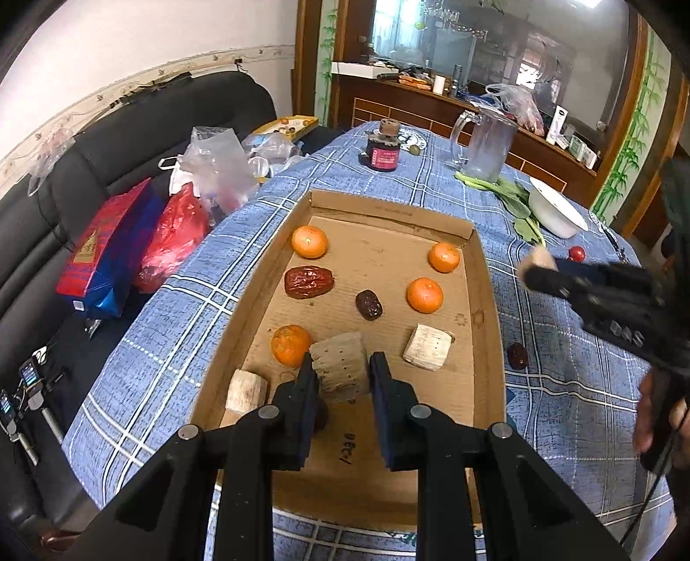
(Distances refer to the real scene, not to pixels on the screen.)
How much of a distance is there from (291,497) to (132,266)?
24.11 inches

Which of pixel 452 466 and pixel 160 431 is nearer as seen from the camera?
pixel 452 466

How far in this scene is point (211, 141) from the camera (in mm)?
593

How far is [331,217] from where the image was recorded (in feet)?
1.069

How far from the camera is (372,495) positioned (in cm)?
13.9

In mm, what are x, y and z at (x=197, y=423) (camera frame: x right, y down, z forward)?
(-96, 91, 136)

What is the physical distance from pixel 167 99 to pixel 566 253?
50.51 inches

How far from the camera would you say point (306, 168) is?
39.1cm

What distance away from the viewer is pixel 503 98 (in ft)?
2.481

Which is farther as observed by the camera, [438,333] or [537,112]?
[537,112]

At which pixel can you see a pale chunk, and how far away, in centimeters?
[339, 365], 10.6 centimeters

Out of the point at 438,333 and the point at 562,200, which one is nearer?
the point at 438,333

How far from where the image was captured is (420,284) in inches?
9.25

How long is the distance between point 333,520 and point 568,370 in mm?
283

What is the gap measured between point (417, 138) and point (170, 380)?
2.100ft

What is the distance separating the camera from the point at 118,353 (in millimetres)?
172

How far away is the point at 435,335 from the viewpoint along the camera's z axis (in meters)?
0.193

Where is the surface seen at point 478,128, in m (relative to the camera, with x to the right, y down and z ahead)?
(0.242, -0.278, 0.387)
